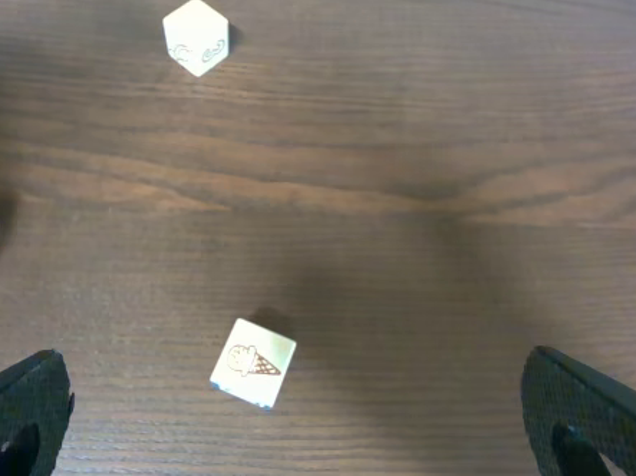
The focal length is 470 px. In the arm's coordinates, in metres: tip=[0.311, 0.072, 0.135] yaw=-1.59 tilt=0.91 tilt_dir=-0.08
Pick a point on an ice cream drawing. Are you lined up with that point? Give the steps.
Ice cream drawing: pixel (246, 362)
Where the gripper would land if lowered vertically: (264, 427)
Gap right in the picture ~ -0.009 m
Gap up in the picture ~ 0.025 m
Picture right, in the arm's axes = (cos(yaw), sin(yaw)) = (cos(-1.59), sin(-1.59)) = (-0.019, -1.000)
Picture up, in the arm's axes = (-sin(yaw), cos(yaw)) = (1.000, -0.019)
Move = gap right * picture right + gap up * picture up = -0.009 * (-0.019, -1.000) + 0.025 * (1.000, -0.019) = (0.025, 0.009) m
New position = tip + move = (0.311, 0.072) + (0.025, 0.009) = (0.336, 0.081) m
Distance to move = sqrt(0.025**2 + 0.009**2) = 0.027 m
Lined up (within 0.02 m)? 0.027 >= 0.02, so no
